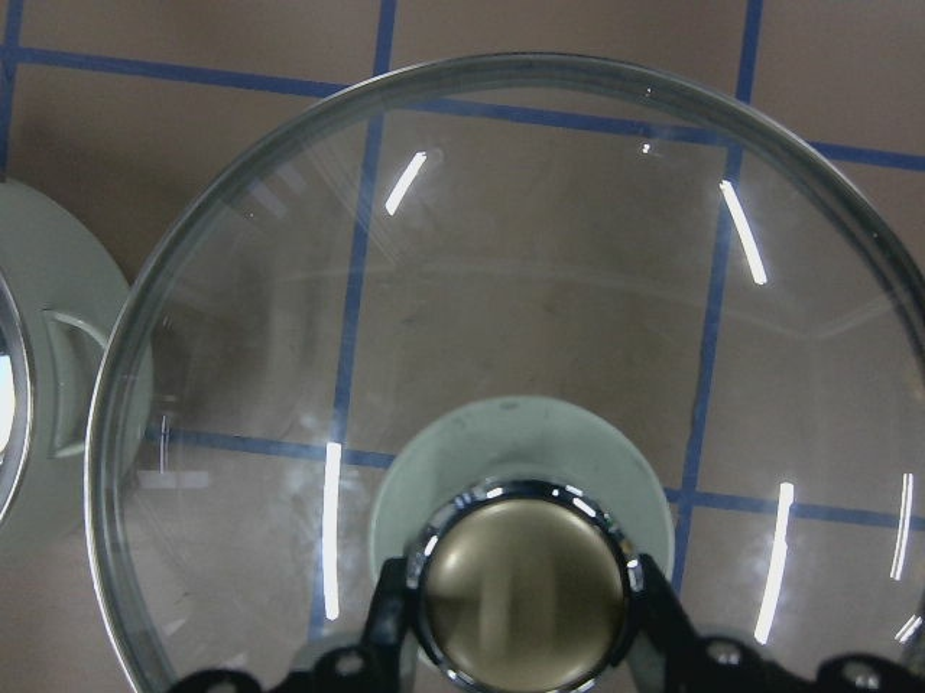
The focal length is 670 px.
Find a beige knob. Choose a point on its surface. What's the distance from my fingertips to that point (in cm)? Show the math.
Where the fingertips would meet: at (516, 593), depth ≈ 16.0 cm
Beige knob: at (525, 605), depth ≈ 13.7 cm
Forward = object depth - fingertip depth = 13.7 - 16.0 = -2.3 cm
Right of the fingertips ≈ 0.0 cm
Down from the fingertips ≈ -0.6 cm
Total distance = sqrt(forward^2 + right^2 + down^2) = sqrt((-2.3)^2 + 0.0^2 + (-0.6)^2) = 2.4 cm
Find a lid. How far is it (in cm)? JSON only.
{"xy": [586, 231], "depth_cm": 42.1}
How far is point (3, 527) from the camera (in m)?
0.31
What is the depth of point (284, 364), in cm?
40.6
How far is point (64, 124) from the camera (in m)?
0.43
